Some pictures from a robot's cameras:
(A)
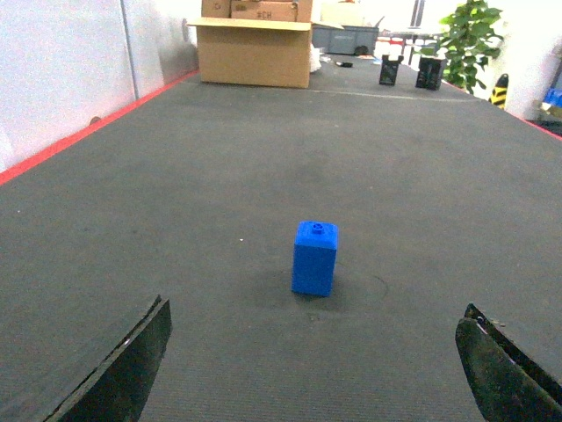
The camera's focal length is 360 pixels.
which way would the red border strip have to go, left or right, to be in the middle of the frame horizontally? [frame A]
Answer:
right
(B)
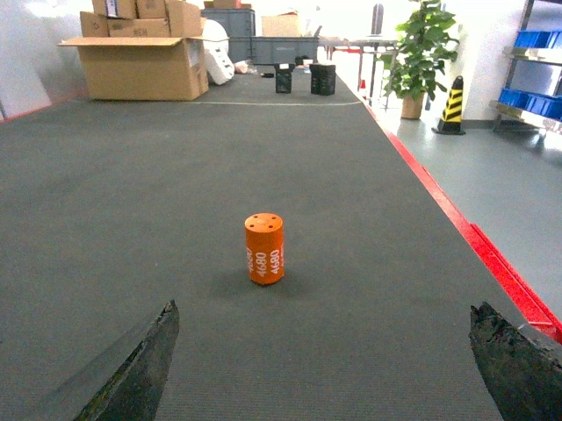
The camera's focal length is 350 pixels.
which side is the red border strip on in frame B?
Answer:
right
